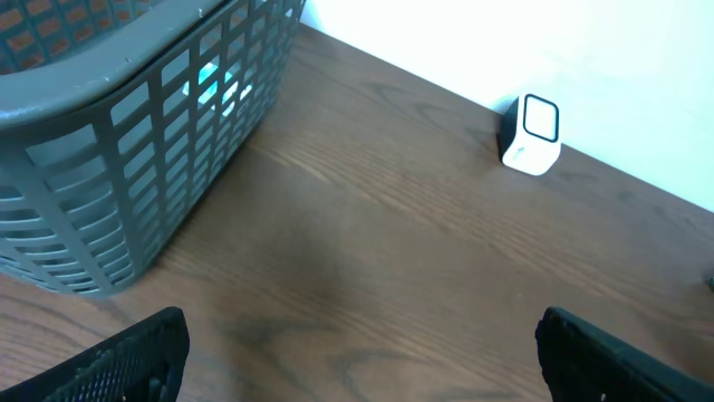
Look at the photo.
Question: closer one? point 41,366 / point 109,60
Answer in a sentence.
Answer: From the camera's viewpoint, the closer of point 41,366 and point 109,60 is point 109,60.

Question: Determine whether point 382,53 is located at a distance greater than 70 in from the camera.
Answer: No.

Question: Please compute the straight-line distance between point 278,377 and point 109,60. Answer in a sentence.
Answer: Measured point to point, point 278,377 and point 109,60 are 11.7 in apart.

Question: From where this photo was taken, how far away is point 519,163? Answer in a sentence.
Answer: Looking through the camera, point 519,163 is about 24.7 in away.

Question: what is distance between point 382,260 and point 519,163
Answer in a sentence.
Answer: Point 519,163 lies at a distance from point 382,260 of about 13.3 in.

